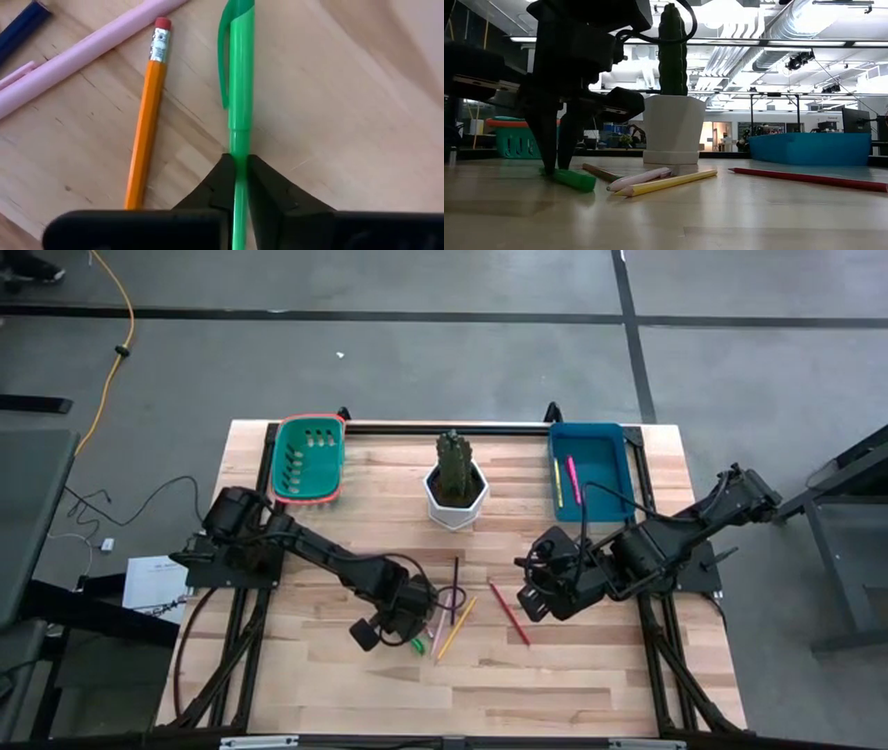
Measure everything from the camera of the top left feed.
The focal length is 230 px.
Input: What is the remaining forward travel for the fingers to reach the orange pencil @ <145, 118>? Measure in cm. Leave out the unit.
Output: 0.5
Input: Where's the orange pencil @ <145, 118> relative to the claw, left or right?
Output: left
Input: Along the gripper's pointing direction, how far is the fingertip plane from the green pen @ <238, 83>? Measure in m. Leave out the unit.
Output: 0.008
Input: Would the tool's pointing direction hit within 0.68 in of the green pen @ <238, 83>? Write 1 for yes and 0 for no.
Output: 0
